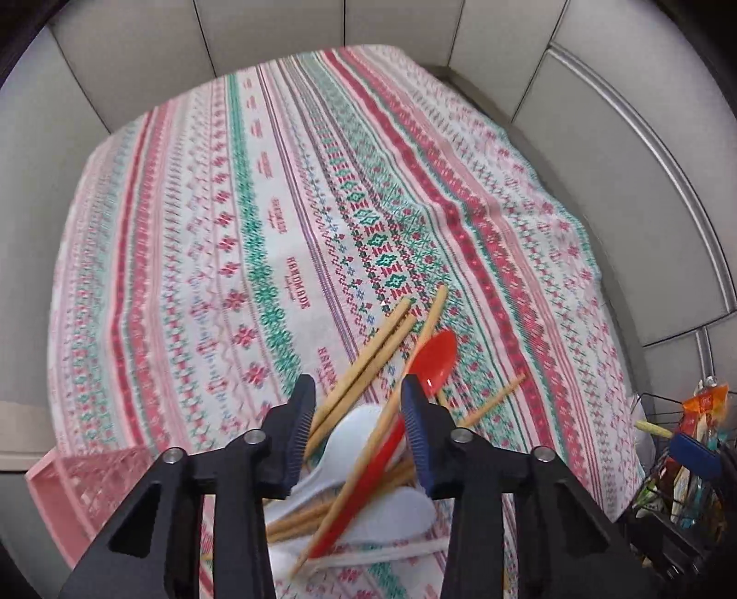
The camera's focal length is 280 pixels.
Estimate depth: the surface at (539, 339). Use cm.
20.1 cm, roughly.
What's the depth to the surface at (134, 250) (cm)?
It's roughly 21.3 cm from the lens.
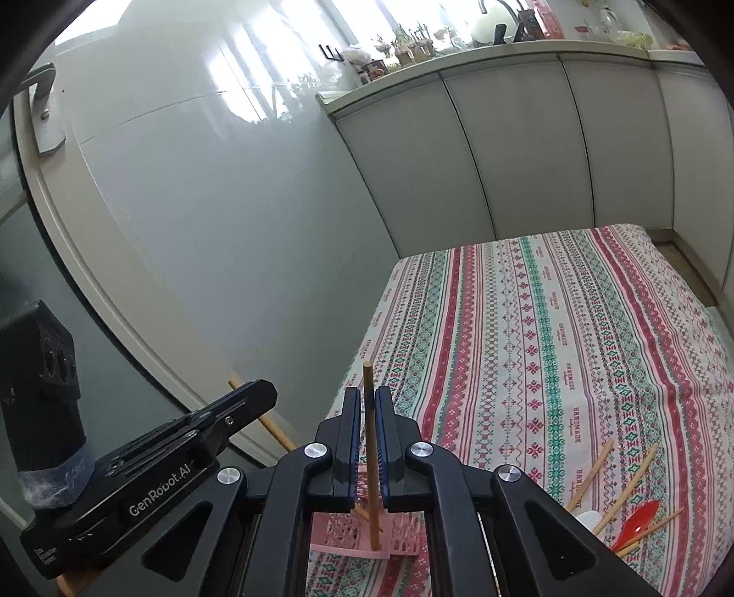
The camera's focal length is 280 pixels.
Estimate depth: the surface at (376, 141). Use cm.
82.2 cm, roughly.
What's the depth to the surface at (568, 406) (cm)?
It's roughly 24.4 cm from the lens.
